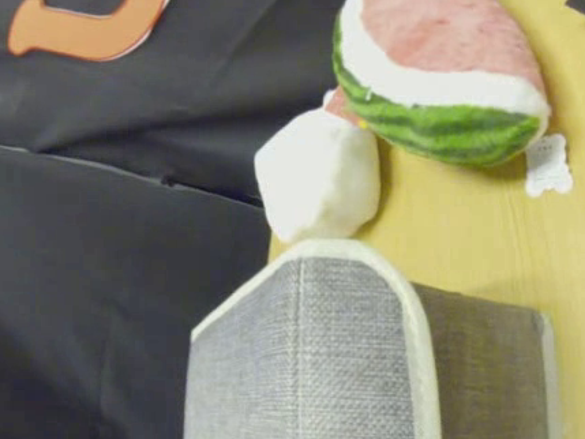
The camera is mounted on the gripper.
Q1. depth of pixel (300,158)
A1. about 42.6 centimeters

Q2. 20 centimeters — is pixel (274,145) closer than that to the camera?
A2. nope

Q3. I'd like the distance from the camera to pixel (524,412).
A3. about 17.9 centimeters

Q4. depth of pixel (194,143)
A4. about 90.7 centimeters

Q5. Quick one: pixel (160,96) or pixel (109,251), which is farther out from the camera?
A5. pixel (109,251)

Q6. Range to pixel (150,241)?
A6. about 98.4 centimeters

